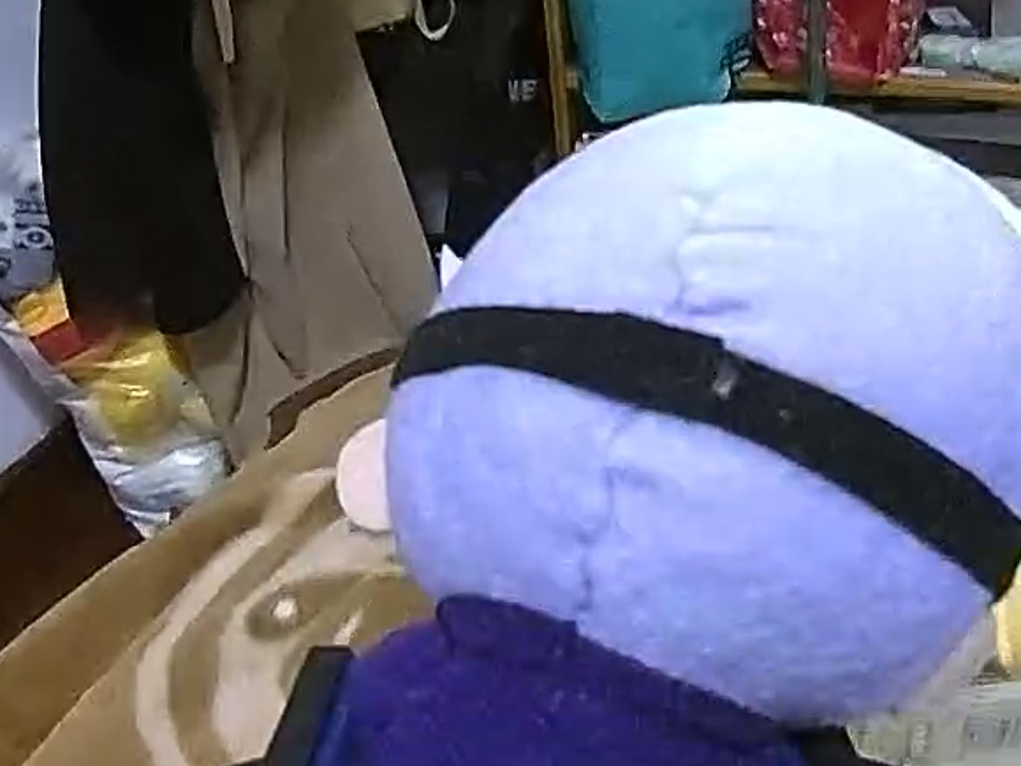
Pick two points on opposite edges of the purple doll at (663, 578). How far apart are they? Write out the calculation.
Physical span: about 5.1 cm
Edges: (410, 350), (828, 726)
Span in pixels = sqrt((828 - 410)^2 + (726 - 350)^2) = 562 px
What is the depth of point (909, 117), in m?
1.081
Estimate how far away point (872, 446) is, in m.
0.084
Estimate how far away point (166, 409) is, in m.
1.120
